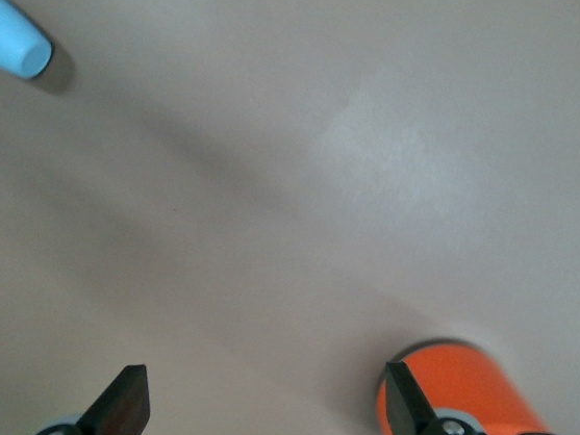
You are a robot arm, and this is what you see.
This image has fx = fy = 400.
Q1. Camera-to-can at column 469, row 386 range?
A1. 44.3cm

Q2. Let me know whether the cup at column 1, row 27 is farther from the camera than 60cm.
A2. no

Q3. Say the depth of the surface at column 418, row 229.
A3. 51.7cm

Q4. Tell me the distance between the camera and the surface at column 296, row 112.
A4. 50.0cm

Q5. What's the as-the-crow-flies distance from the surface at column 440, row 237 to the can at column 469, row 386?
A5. 17.9cm

